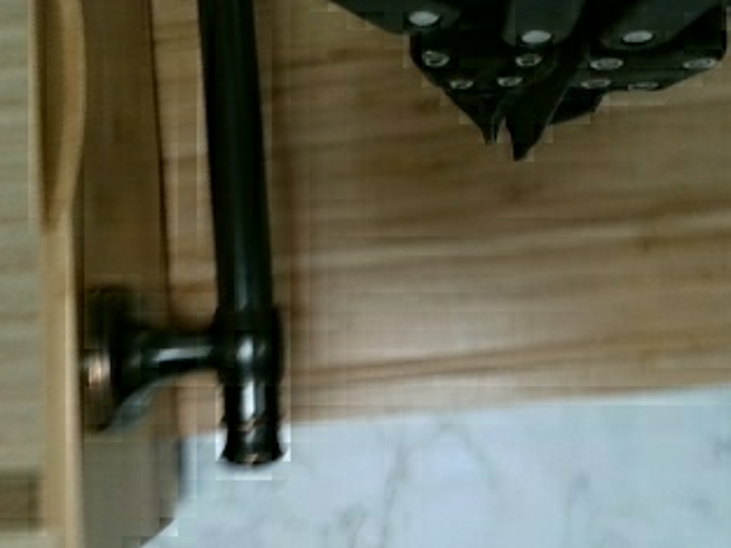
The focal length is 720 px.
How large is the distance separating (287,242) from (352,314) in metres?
0.047

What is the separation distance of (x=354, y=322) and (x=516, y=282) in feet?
0.256

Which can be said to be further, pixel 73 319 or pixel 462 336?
pixel 462 336

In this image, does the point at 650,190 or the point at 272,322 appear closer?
the point at 272,322

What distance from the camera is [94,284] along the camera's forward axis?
26.1 cm

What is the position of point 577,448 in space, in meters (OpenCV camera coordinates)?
(0.100, 0.082, 0.343)

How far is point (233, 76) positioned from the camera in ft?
0.916

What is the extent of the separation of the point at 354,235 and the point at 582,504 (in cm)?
16.6

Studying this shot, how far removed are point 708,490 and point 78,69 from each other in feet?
1.067

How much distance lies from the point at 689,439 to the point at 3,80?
363mm

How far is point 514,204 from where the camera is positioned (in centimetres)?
34.0

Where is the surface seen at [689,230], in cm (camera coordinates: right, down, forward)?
(15.0, -2.0, 33.4)

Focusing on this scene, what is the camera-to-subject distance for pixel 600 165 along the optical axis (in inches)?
13.33

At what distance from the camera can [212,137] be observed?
278 millimetres

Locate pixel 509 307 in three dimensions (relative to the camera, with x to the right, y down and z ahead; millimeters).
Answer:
(67, 16, 337)

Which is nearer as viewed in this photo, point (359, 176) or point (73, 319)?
point (73, 319)

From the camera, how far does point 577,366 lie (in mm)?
333

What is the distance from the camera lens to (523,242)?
1.111 ft

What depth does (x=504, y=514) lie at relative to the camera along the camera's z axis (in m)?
0.343

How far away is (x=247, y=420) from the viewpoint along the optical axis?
264 mm

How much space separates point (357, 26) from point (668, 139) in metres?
0.156
